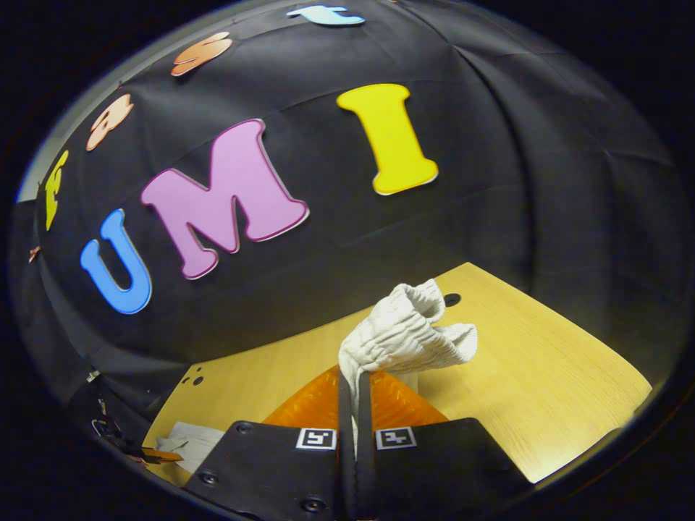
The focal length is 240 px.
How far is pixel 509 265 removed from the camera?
57.5 centimetres

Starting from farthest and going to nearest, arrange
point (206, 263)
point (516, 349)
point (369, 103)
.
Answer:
point (206, 263) > point (369, 103) > point (516, 349)

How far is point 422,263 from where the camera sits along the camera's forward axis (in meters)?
0.59

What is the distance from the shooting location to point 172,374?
0.62 metres

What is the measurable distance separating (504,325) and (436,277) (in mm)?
294

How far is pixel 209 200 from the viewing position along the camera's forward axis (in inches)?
17.48

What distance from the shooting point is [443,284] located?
57.8 cm

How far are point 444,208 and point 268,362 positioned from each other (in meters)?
0.66

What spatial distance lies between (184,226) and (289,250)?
277mm

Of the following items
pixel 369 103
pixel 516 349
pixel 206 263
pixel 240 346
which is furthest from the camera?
pixel 240 346

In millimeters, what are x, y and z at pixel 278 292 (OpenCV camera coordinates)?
(-177, 93, 569)

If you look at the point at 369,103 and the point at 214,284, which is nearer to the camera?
the point at 369,103

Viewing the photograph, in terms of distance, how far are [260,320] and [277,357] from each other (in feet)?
0.41

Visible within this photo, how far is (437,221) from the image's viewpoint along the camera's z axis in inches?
21.64

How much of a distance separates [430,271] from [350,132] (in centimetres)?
45.1

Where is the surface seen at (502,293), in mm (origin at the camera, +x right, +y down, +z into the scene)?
(343, 80, 426)

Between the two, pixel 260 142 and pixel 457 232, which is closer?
pixel 260 142

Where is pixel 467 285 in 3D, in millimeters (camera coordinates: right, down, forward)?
(300, 69, 523)

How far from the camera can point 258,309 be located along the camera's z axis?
582 mm

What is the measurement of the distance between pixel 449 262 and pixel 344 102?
1.769ft

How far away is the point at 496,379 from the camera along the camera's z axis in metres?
0.25

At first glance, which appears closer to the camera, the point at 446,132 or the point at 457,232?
the point at 446,132

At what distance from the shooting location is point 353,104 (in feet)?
1.34
